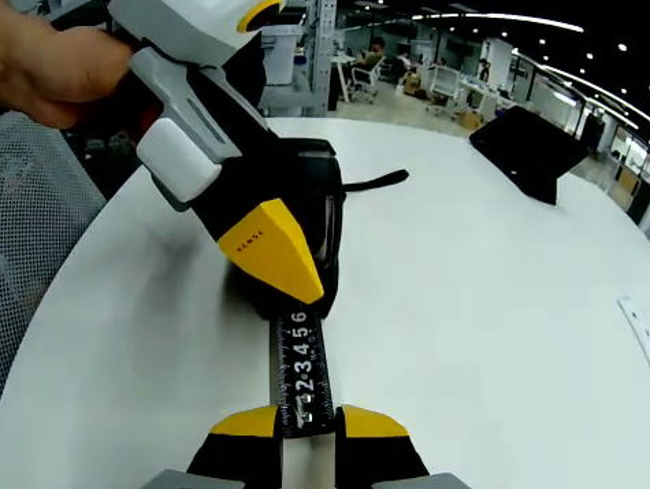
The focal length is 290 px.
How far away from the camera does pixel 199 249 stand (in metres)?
0.207

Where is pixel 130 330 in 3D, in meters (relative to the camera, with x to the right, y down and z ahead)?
(-0.120, 0.052, 0.144)

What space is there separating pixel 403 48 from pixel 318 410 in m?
5.993

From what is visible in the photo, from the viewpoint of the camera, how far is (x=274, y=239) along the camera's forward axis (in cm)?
11.7

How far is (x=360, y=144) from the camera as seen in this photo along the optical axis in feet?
1.331

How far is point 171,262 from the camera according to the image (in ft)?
0.637

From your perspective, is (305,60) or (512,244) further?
(305,60)

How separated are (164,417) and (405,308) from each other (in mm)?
156

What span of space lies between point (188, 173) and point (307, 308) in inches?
3.61

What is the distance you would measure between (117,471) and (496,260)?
1.020 ft

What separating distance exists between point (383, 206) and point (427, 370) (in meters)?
0.168

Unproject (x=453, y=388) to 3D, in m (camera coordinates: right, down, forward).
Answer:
(0.074, 0.080, 0.138)

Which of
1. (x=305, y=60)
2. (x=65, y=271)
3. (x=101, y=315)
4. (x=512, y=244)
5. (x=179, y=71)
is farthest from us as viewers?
(x=305, y=60)

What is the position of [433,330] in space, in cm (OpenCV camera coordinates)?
(6.9, 5.4, 16.9)

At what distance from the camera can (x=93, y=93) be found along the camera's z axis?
3.38 inches

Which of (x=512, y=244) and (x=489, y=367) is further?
(x=512, y=244)

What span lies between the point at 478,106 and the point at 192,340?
4784 mm

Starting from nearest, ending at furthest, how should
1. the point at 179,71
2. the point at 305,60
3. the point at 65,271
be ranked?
1. the point at 179,71
2. the point at 65,271
3. the point at 305,60

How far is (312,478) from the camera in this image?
0.322 ft

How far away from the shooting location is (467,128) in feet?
11.212

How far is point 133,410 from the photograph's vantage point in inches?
4.24

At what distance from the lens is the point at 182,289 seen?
17.5cm

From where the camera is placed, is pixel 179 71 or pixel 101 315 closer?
pixel 179 71
